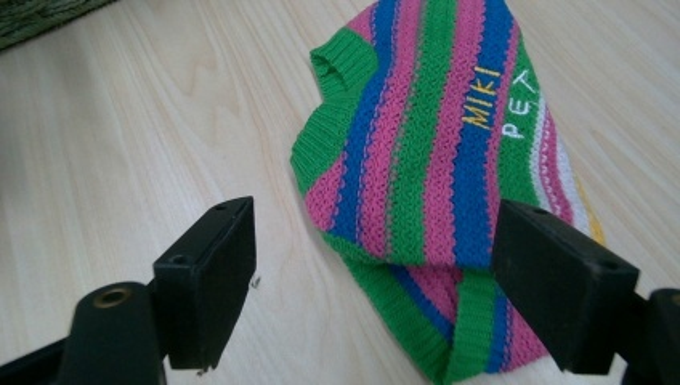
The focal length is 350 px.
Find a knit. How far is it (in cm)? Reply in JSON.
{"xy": [429, 140], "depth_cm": 16.0}
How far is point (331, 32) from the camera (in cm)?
22.2
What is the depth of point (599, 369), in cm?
6.8
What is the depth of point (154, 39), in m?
0.237
